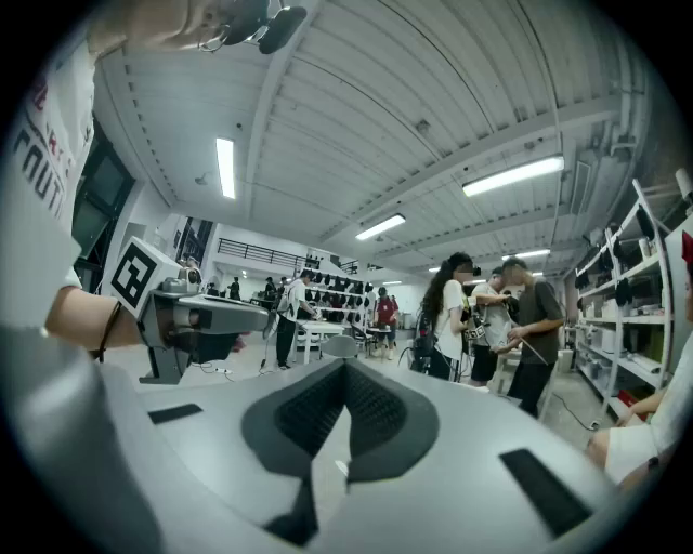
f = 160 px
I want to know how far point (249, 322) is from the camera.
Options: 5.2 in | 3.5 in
5.2 in
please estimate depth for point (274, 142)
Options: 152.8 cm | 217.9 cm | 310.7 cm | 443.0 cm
152.8 cm
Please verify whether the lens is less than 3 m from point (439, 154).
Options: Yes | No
Yes
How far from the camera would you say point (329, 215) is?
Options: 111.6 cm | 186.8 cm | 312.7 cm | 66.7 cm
312.7 cm
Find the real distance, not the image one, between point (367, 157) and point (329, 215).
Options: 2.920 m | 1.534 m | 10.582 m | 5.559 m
1.534 m
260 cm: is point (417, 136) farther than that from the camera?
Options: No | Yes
No
